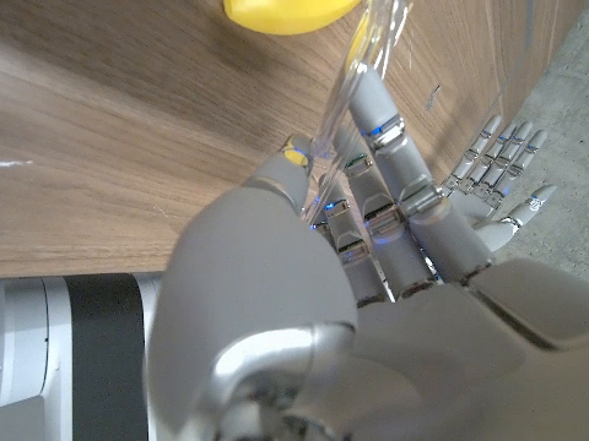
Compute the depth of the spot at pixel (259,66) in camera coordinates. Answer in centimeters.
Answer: I'd say 20.7 cm.
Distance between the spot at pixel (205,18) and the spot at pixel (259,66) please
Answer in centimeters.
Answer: I get 4.5 cm.
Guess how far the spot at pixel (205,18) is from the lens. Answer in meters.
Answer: Depth: 0.172 m.
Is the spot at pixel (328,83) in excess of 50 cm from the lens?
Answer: No
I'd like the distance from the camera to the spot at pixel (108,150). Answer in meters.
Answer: 0.171 m from the camera.
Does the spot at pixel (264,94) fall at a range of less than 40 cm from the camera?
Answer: Yes
